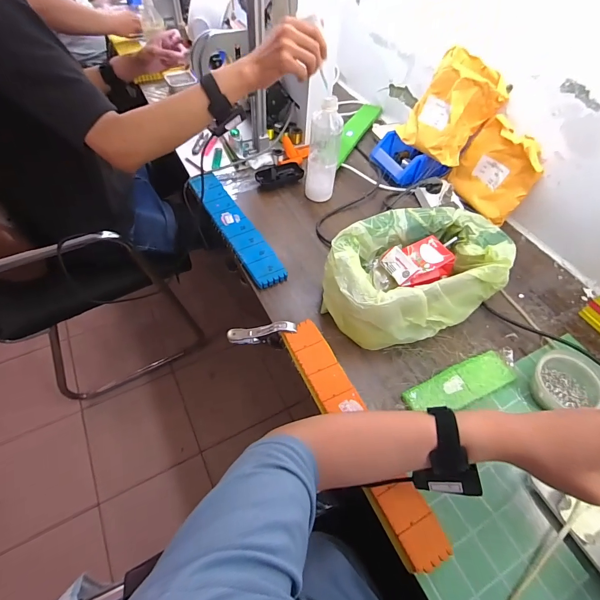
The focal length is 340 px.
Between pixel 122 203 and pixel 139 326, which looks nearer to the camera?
pixel 122 203

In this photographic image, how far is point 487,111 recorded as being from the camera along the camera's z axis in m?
0.702

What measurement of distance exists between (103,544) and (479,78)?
56.68 inches

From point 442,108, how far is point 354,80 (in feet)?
1.506

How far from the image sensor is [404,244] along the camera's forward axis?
60.7 cm

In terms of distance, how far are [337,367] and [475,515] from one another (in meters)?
0.248

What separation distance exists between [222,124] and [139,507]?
3.377ft

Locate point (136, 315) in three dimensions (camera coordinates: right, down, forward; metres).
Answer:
(-0.636, 0.060, 1.339)

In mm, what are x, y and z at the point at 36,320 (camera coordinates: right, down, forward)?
(-653, 50, 852)

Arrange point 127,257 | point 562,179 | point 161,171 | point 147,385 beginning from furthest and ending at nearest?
point 147,385 → point 161,171 → point 127,257 → point 562,179

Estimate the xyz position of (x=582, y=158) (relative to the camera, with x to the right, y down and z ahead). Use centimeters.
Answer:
(49.4, -24.7, 60.1)

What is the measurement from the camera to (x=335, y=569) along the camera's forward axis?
18.07 inches

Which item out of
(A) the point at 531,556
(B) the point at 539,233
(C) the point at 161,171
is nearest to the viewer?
(A) the point at 531,556

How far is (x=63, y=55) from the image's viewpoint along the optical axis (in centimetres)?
52.2

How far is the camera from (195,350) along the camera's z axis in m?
1.208

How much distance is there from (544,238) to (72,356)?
1469mm

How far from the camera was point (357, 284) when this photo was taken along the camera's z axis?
0.517 m

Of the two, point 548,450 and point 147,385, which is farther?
point 147,385

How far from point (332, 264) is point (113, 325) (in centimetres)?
110.3

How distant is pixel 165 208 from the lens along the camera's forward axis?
0.897 metres

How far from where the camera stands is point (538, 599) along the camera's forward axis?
385 millimetres

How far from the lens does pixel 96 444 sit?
108.6 cm

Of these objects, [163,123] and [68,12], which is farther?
[68,12]
